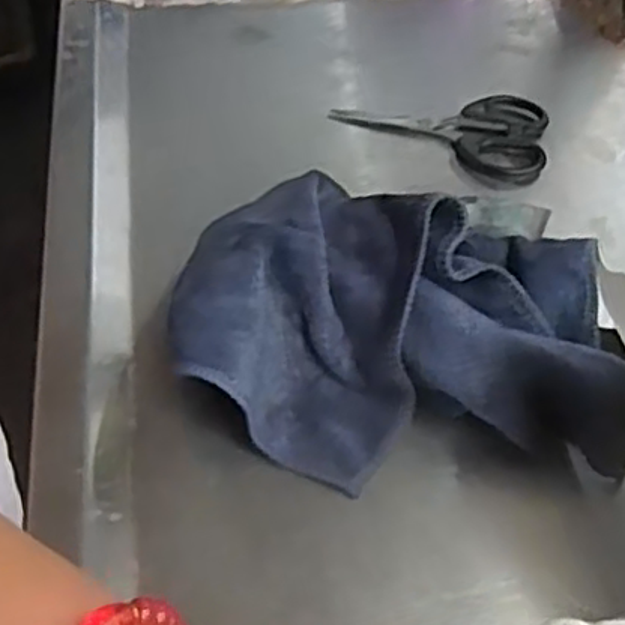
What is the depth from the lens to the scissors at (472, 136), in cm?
56.2
